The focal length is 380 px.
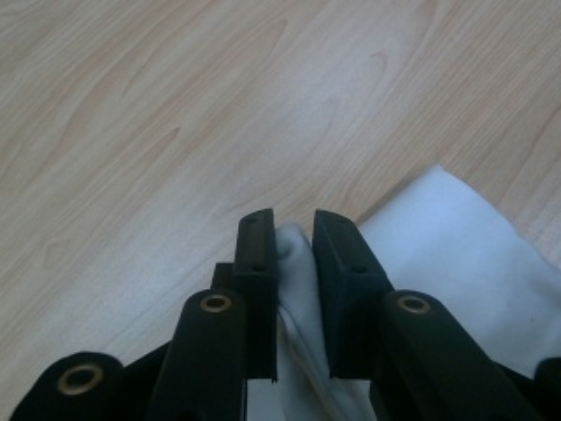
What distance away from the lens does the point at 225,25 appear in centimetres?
24.8

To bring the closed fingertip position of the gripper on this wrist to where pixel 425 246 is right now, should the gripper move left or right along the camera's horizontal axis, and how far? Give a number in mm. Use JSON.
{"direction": "right", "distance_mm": 67}

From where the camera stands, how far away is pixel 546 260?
0.187 m

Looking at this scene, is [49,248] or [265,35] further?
[265,35]

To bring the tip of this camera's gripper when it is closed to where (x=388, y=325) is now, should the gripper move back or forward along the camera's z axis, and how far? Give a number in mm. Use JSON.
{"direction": "back", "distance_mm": 46}

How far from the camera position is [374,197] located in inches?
8.21

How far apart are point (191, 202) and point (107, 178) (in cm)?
5.6

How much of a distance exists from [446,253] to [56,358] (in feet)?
0.681

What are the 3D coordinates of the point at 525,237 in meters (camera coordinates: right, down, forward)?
(0.118, 0.013, 0.192)

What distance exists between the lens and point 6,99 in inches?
9.70

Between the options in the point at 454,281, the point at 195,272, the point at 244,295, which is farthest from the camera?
the point at 195,272

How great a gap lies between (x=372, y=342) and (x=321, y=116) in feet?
0.549

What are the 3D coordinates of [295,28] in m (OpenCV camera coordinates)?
(0.009, -0.116, 0.243)

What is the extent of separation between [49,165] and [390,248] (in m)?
0.207

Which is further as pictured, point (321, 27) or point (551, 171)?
point (321, 27)

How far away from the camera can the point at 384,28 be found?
0.779 ft

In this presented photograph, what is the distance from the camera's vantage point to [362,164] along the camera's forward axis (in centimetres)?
21.4

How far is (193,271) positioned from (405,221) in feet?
0.369

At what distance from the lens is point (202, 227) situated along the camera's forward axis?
21.1 centimetres

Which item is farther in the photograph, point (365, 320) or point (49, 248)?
point (49, 248)

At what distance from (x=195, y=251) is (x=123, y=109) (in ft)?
0.348

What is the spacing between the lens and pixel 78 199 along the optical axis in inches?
8.72

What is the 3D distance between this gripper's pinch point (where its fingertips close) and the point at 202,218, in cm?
10.9

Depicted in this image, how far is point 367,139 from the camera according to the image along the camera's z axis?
0.218m

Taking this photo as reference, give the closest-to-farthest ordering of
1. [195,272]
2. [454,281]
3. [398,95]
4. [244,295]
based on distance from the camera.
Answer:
[244,295], [454,281], [195,272], [398,95]

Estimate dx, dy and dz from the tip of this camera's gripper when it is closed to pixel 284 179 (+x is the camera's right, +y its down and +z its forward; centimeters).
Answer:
(0.0, -2.5, 10.1)

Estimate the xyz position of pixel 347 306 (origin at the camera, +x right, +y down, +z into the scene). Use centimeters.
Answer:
(1.3, 1.9, 7.7)
